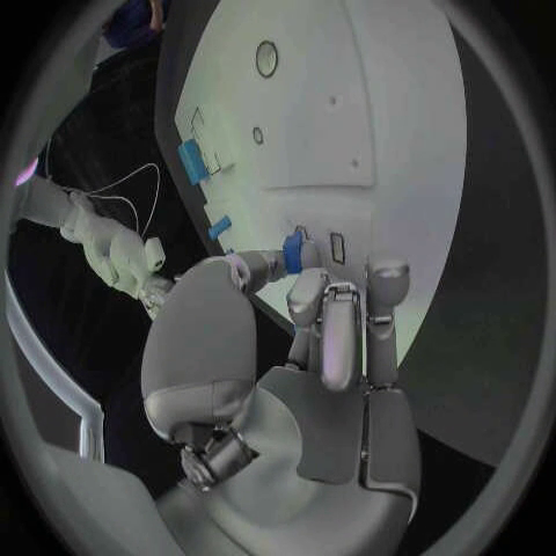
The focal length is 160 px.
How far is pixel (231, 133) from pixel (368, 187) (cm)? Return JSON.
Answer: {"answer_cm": 13.9}
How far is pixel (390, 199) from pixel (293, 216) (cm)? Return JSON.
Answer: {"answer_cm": 8.4}
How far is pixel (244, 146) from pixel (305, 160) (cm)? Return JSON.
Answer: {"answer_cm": 7.0}
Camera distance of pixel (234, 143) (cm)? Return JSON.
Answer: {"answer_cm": 14.1}
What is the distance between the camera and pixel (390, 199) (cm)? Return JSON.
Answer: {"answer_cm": 7.5}
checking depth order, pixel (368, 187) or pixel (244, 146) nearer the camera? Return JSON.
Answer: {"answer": "pixel (368, 187)"}
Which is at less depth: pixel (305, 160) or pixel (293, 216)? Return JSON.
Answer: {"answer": "pixel (305, 160)"}
